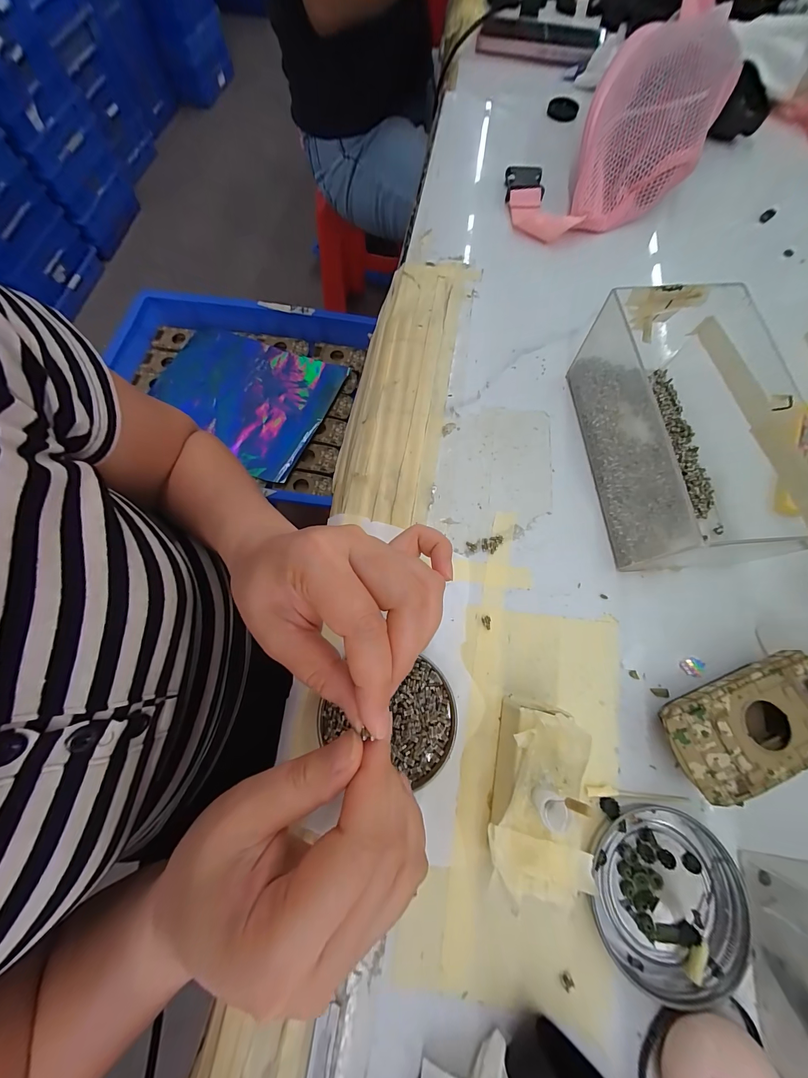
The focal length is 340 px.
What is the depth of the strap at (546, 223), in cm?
34.5
